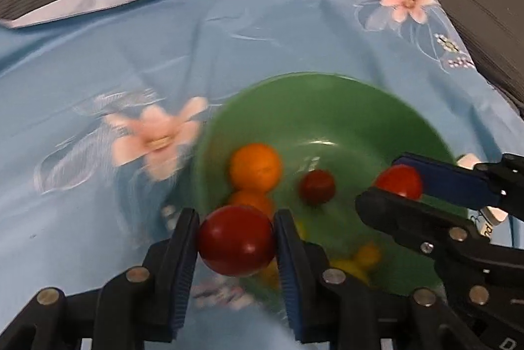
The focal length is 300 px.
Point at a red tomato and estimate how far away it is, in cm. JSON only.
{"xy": [234, 237], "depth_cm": 10.2}
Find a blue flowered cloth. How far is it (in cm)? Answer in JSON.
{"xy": [23, 156], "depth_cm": 25.4}
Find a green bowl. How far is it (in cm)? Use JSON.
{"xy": [339, 125], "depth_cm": 28.5}
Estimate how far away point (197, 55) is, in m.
0.360
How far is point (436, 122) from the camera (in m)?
0.364
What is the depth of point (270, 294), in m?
0.144
